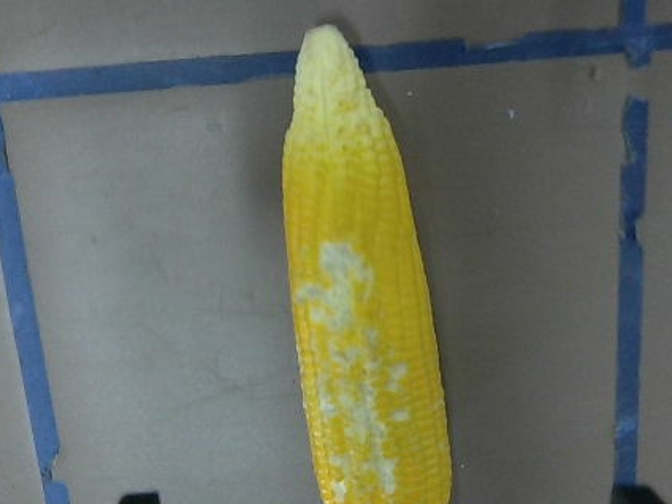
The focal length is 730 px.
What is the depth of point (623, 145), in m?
0.28
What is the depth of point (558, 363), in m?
0.30
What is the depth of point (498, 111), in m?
0.27
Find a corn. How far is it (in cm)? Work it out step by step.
Position in the image: (358, 287)
Endpoints: (292, 294), (424, 276)
Size in pixels = sqrt((424 - 292)^2 + (294 - 276)^2) = 133 px
Physical size ≈ 4.6 cm
Distance from the camera = focal length * physical size / size in pixels = 730 * 4.6 / 133 = 25.2 cm
